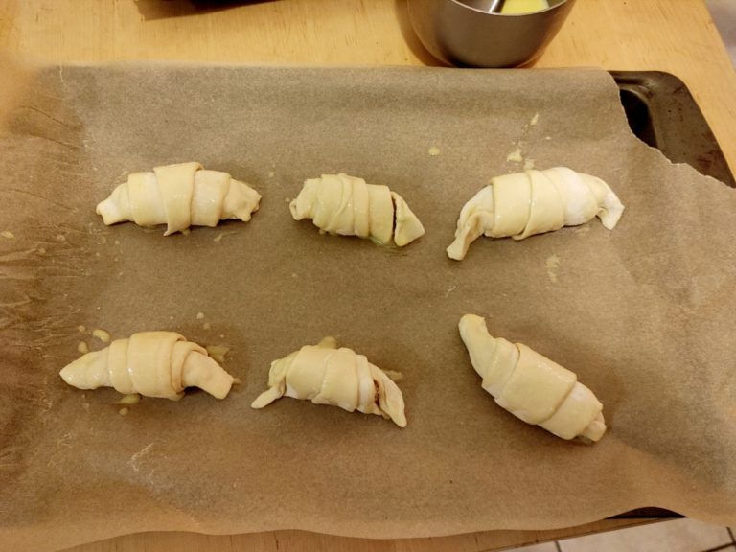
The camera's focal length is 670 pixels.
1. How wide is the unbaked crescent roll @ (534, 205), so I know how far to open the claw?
4.0 cm
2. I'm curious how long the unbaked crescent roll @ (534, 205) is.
10.0 cm
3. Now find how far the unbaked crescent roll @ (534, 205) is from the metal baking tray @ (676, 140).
11.5 cm
